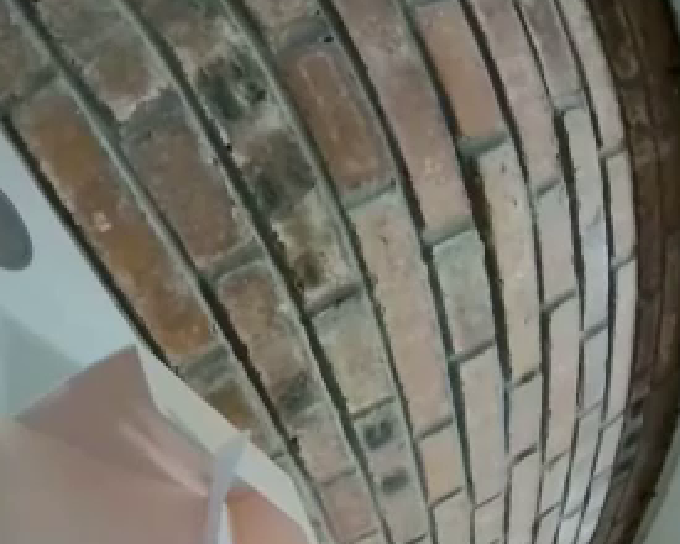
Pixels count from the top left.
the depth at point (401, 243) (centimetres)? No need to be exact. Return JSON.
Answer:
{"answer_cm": 32}
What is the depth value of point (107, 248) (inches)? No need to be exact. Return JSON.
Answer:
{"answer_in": 9}
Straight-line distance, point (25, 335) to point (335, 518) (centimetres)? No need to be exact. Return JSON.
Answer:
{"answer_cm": 38}
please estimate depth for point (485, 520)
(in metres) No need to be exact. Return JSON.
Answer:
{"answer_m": 0.47}
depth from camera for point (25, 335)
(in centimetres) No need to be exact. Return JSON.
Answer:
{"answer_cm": 11}
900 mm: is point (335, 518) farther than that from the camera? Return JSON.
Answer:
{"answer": false}
